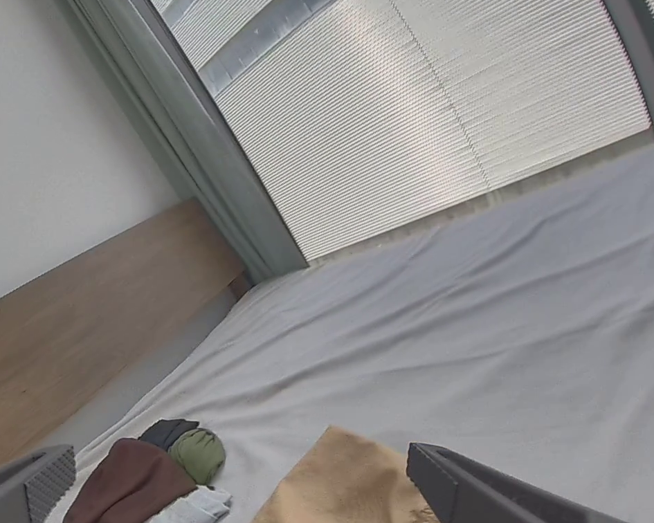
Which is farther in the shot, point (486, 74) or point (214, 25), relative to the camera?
point (214, 25)

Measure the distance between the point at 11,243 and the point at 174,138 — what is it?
0.748 metres

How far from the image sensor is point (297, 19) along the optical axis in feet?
3.722

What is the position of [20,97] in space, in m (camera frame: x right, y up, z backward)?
(-1.094, 0.635, -0.941)

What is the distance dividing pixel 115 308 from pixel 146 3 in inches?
52.93

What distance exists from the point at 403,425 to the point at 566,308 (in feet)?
0.983

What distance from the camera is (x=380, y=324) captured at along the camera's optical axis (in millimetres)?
743

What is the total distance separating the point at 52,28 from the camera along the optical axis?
3.664ft

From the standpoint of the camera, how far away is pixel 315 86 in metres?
1.223

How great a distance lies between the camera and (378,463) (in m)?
0.376

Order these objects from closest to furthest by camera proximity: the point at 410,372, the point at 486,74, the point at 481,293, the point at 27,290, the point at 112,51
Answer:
the point at 410,372
the point at 481,293
the point at 27,290
the point at 486,74
the point at 112,51

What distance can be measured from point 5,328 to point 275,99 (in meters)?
1.198

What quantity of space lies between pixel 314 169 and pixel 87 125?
931mm

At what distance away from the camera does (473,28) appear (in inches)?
38.94

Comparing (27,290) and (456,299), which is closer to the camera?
(456,299)

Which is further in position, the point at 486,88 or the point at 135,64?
the point at 135,64

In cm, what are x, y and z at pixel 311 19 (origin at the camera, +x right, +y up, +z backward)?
(-2.0, 83.7, -112.1)

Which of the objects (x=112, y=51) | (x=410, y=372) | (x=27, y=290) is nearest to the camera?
(x=410, y=372)

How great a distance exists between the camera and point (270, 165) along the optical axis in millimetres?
1418

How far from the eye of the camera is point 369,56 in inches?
44.21

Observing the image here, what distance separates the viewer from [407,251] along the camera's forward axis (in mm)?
1068

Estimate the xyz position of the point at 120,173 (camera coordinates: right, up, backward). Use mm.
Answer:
(-804, 358, -1243)

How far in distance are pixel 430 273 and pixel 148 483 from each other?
73.0cm
